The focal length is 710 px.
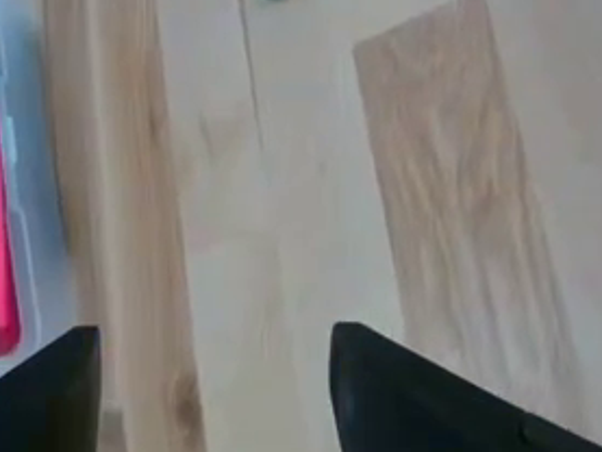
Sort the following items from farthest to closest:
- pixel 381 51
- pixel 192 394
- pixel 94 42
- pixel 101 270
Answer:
pixel 94 42, pixel 101 270, pixel 192 394, pixel 381 51

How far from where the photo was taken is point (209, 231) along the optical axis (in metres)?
0.28

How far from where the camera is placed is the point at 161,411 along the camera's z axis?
283 mm

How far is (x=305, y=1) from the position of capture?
275 millimetres

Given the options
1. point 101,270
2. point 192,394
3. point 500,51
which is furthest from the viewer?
point 101,270

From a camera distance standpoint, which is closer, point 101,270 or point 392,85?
point 392,85

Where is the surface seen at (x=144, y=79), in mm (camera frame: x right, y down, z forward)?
(-72, -67, 316)

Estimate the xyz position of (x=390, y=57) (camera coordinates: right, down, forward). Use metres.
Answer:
(0.029, -0.058, 0.254)

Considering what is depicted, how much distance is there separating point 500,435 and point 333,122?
196 millimetres

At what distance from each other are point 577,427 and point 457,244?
6.0cm

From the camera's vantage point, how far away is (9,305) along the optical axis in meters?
0.33

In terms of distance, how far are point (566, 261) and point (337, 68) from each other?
0.336 feet

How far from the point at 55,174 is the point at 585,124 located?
0.765 ft

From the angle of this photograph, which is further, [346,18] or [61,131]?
[61,131]

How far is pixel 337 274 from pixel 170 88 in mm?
118

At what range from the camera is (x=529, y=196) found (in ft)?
0.73

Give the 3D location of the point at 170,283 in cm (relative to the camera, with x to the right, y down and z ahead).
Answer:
(-5.5, 2.4, 29.1)

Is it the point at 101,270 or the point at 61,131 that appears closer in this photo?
the point at 101,270

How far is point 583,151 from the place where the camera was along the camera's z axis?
0.715ft

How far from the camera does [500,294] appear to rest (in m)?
0.22

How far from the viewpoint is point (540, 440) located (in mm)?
73

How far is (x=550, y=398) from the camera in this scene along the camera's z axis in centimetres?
21.2

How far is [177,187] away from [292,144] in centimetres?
5.7
